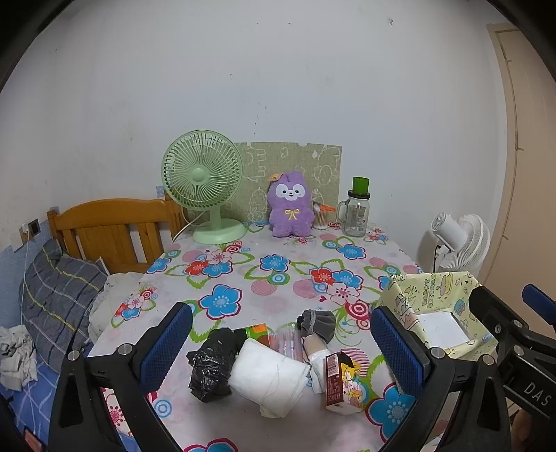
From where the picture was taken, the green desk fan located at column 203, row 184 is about 483 millimetres away.
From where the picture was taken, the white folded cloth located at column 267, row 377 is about 204 millimetres away.
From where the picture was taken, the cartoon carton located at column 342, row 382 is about 190 millimetres away.
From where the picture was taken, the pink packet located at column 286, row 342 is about 287 millimetres away.
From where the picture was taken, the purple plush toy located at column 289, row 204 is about 630 millimetres away.
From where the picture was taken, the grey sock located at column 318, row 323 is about 292 millimetres away.
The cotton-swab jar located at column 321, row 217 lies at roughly 689 millimetres from the camera.
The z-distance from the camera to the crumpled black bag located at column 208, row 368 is 207 millimetres.
